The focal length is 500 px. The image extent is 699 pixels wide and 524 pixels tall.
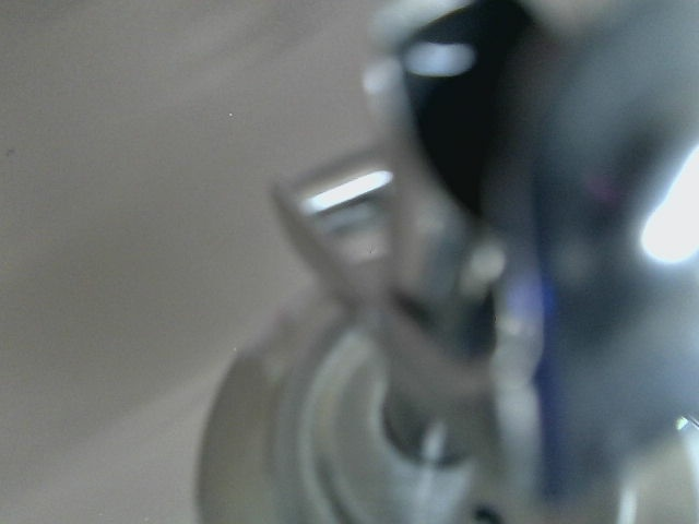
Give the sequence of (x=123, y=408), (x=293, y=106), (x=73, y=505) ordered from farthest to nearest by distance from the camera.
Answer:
(x=73, y=505) > (x=123, y=408) > (x=293, y=106)

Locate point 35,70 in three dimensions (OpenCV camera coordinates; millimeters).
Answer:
(-139, -84, 222)

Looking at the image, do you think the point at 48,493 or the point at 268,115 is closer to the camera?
the point at 268,115

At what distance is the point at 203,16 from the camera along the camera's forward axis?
0.248 m

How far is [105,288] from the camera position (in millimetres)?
311

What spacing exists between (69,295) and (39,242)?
0.138 ft

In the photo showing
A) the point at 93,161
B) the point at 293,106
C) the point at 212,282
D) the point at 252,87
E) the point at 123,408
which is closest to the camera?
the point at 93,161

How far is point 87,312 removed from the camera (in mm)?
314

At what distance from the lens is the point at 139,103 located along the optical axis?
25.6 centimetres

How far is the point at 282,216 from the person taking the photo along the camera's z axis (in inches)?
14.02

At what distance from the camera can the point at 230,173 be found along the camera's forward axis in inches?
12.30

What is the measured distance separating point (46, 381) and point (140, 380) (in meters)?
0.065

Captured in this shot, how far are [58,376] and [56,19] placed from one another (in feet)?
0.734

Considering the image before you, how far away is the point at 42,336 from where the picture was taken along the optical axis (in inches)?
12.06

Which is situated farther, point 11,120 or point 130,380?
point 130,380

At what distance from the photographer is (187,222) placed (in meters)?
0.316

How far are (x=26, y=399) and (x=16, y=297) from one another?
8.7cm

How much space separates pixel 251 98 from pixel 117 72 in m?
0.073

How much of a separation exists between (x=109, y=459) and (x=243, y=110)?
0.307m

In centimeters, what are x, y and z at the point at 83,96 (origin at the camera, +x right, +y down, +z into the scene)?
(-12.7, -7.8, 23.9)

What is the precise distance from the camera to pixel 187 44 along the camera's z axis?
252 mm

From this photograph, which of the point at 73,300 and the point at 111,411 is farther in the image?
the point at 111,411

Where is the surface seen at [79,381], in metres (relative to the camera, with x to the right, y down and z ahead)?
(-0.185, 0.083, 0.344)
